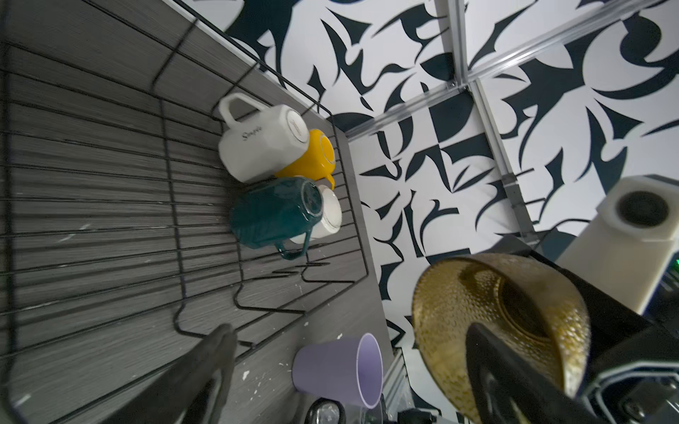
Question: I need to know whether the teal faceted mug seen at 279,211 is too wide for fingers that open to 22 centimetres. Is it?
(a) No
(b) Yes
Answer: a

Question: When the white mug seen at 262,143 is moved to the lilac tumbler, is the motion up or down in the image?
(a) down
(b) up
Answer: a

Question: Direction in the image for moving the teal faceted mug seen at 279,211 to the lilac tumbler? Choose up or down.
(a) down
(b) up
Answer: a

